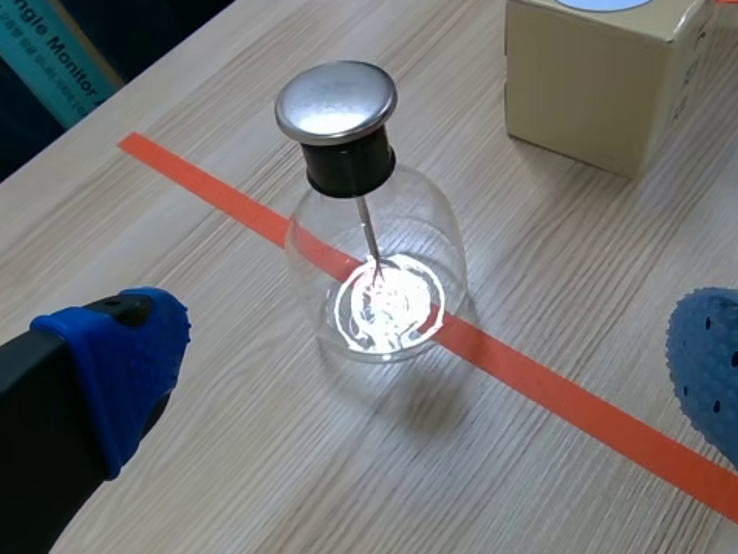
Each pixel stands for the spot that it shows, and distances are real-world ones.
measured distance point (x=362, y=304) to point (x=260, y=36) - 36 centimeters
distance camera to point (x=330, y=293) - 30 centimeters
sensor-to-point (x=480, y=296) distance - 36 centimeters
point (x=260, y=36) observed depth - 56 centimeters
